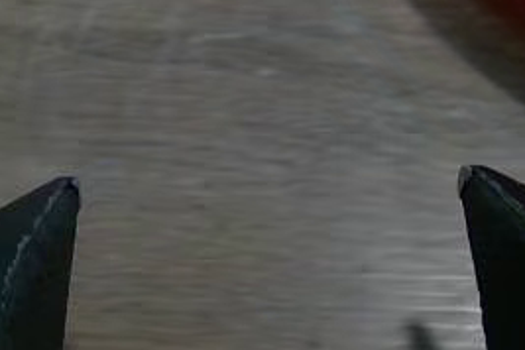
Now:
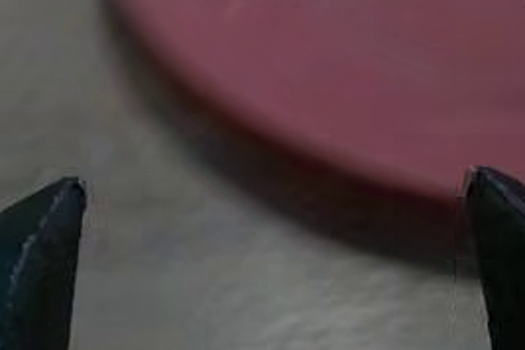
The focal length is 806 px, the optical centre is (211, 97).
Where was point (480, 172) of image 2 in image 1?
on the gripper
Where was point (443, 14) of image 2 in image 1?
out of view
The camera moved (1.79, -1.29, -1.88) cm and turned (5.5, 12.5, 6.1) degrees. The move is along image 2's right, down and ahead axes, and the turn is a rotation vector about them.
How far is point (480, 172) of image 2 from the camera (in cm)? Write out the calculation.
Same point in image 1: it moves with the camera, so can't triangulate
Depth by eye: about 10.6 cm
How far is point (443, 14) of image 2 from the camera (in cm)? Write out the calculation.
Same point in image 1: out of view, so can't triangulate
Depth by eye: about 22.0 cm
